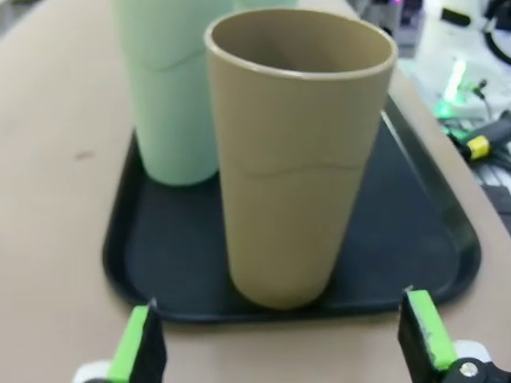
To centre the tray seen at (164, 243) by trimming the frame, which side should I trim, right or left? right
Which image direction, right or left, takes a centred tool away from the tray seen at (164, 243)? right
